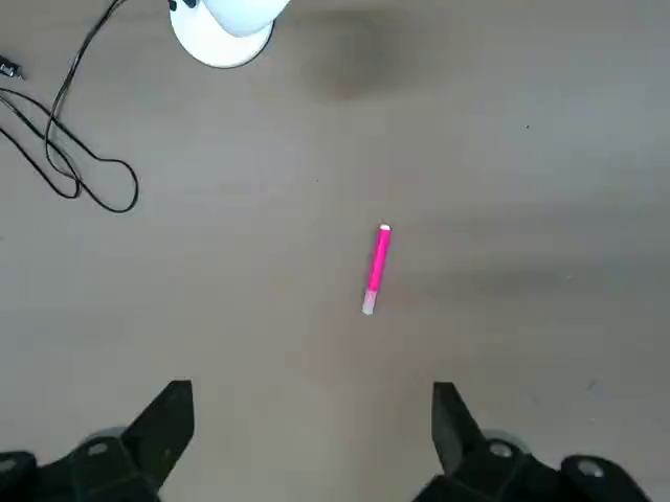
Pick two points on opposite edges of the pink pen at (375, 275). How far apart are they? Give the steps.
Actual span: about 13.5 cm
Endpoints: (367, 314), (386, 224)
Span in the image = sqrt((386 - 367)^2 + (314 - 224)^2) = 92 px
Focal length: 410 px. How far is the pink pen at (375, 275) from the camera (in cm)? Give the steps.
Distance = focal length * actual span / span in the image = 410 * 13.5 / 92 = 60.2 cm
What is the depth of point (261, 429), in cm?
64.1
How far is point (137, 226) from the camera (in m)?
0.598
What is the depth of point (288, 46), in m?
0.551
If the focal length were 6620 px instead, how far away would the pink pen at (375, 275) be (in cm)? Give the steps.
Distance = focal length * actual span / span in the image = 6620 * 13.5 / 92 = 971.4 cm
